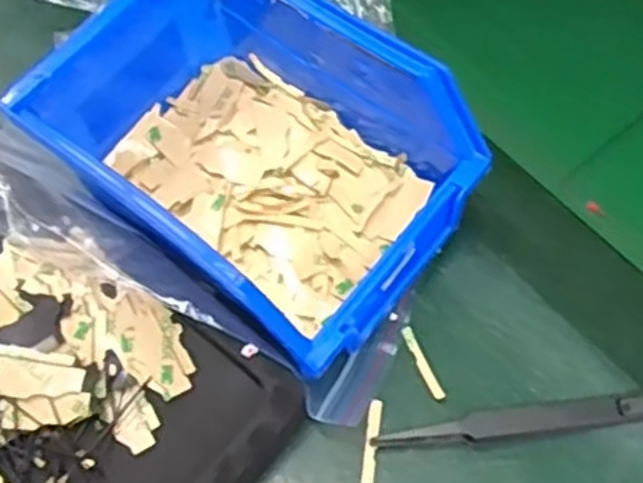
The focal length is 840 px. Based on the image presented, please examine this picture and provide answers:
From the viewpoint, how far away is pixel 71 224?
1.086 ft

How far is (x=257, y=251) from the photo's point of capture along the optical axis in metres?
0.326

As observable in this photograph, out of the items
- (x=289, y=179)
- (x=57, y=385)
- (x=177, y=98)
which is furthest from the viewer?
(x=177, y=98)

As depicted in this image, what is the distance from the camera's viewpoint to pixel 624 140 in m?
0.370

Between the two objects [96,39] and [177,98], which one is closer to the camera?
[96,39]

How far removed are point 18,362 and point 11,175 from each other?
7.8cm

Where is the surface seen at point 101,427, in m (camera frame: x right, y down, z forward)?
(-0.078, 0.066, 0.300)

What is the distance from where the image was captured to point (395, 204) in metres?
0.329

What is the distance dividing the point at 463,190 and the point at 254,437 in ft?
0.379

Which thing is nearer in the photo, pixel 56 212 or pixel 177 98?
pixel 56 212

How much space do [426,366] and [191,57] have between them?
16.3 centimetres

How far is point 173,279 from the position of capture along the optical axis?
1.025 ft

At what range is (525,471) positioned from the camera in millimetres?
301

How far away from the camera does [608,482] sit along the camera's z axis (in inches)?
11.66

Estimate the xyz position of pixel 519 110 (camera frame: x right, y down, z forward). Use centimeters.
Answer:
(9.6, -6.3, 40.4)

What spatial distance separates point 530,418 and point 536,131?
0.148 m

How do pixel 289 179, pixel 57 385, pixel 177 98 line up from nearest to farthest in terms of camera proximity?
pixel 57 385, pixel 289 179, pixel 177 98

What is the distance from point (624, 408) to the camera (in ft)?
0.985

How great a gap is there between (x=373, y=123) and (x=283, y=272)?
0.246 feet

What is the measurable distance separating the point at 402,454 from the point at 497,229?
10.0 centimetres

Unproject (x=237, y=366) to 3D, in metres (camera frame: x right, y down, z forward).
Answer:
(-0.030, 0.045, 0.303)

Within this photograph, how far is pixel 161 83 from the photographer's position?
35.4 centimetres
